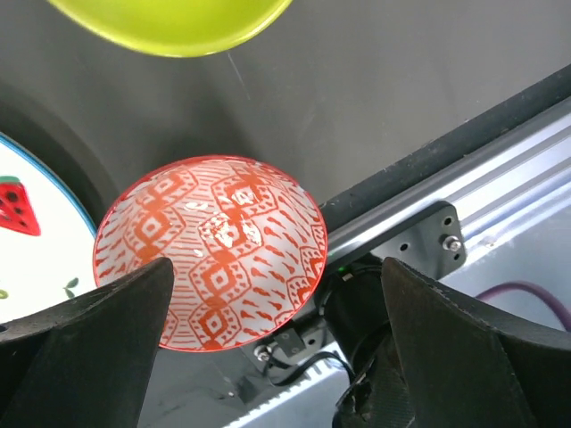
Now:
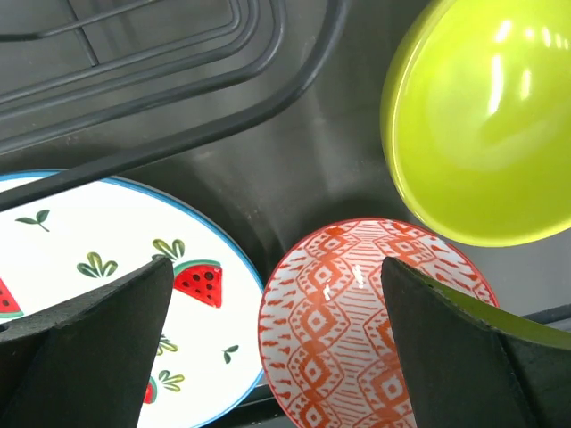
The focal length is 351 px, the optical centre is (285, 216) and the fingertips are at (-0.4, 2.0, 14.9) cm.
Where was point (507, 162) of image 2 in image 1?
out of view
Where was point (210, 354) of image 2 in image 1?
[47, 292]
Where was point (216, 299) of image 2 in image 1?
[31, 225]
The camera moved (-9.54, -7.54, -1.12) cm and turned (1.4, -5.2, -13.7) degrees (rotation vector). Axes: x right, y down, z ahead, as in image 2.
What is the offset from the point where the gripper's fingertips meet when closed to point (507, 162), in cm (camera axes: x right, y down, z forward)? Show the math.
In image 1: out of view, so can't triangulate
Depth by eye: about 16.7 cm
Right of the camera = (x - centre x) * depth / focal length = (507 - 285) * 16.7 / 351 = 10.6 cm
Down from the camera = (y - centre y) * depth / focal length = (162 - 216) * 16.7 / 351 = -2.6 cm
From the fingertips = (right, down, depth) - fingertips = (10.6, -2.6, 16.7) - (-0.4, 2.0, 14.9) = (11.0, -4.6, 1.8) cm
Between the fingers? no
